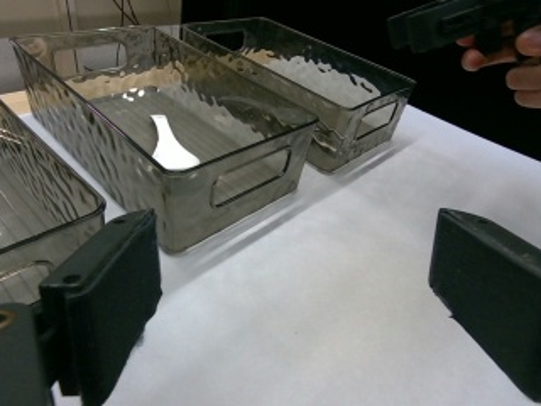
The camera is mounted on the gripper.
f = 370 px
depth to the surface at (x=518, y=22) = 0.252 m
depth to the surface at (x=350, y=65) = 0.486 m
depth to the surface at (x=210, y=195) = 0.258 m
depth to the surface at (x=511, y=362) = 0.076 m
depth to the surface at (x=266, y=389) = 0.208 m
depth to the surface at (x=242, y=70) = 0.408 m
